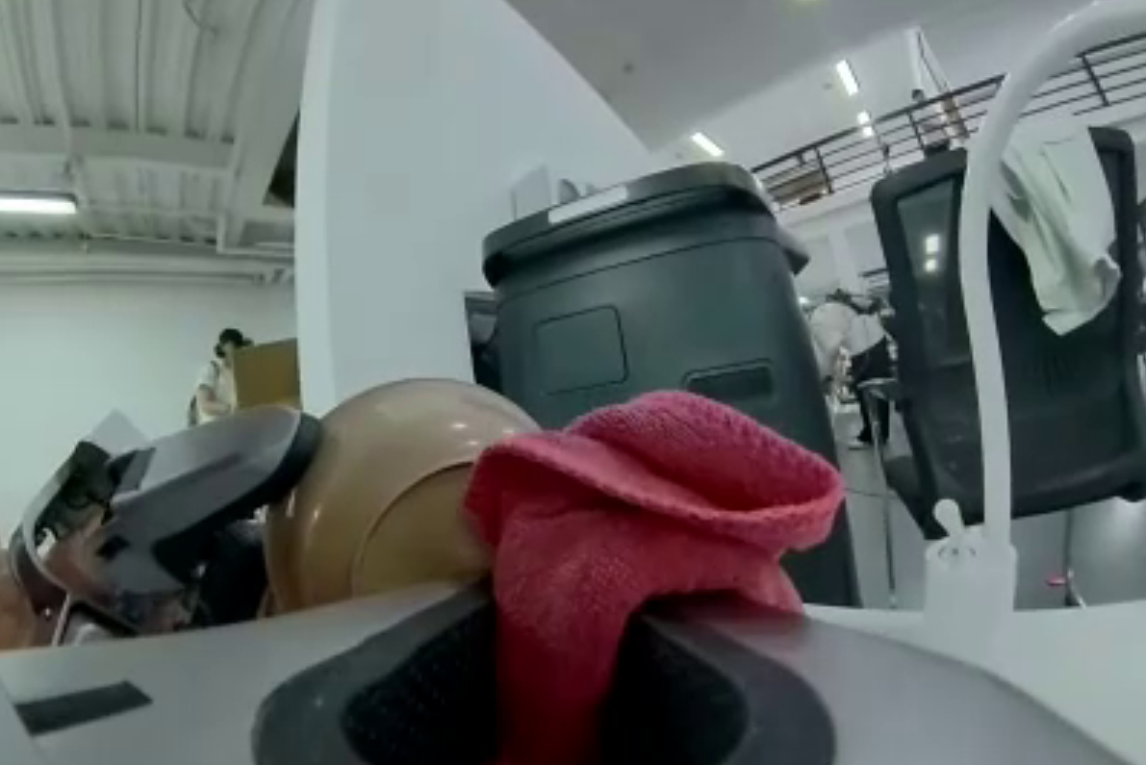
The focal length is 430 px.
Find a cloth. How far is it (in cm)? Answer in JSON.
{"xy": [619, 526], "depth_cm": 8.5}
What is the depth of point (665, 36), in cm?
410.6
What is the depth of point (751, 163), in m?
5.50
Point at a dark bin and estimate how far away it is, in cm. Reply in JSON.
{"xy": [662, 298], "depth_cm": 65.2}
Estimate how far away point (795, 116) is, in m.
4.83
